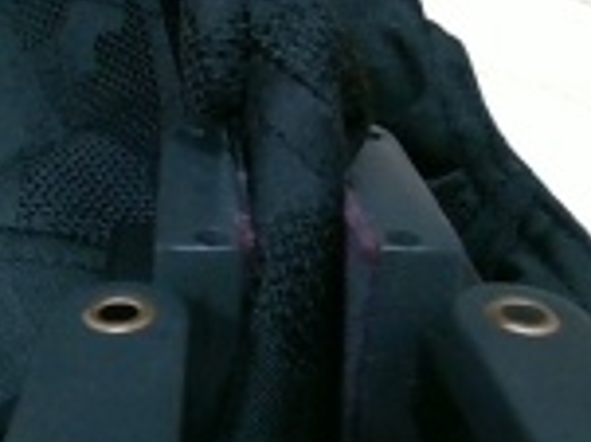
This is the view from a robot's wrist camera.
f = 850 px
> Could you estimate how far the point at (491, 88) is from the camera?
189 millimeters
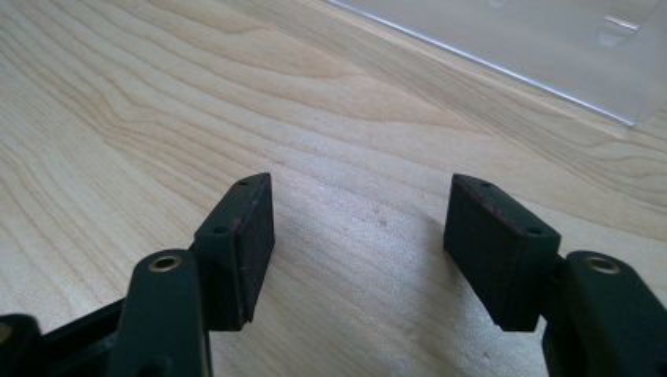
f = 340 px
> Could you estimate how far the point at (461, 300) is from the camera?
104 millimeters
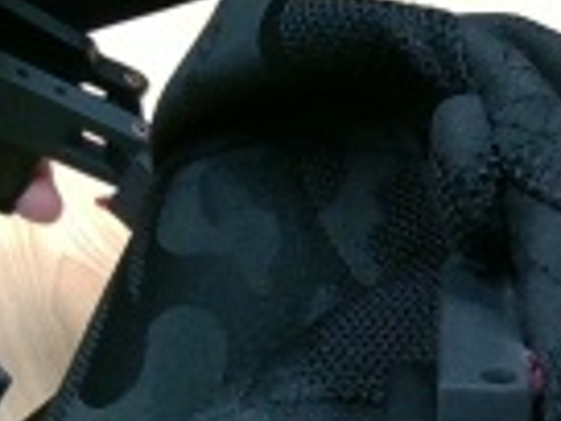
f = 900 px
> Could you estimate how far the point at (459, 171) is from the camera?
97 millimeters
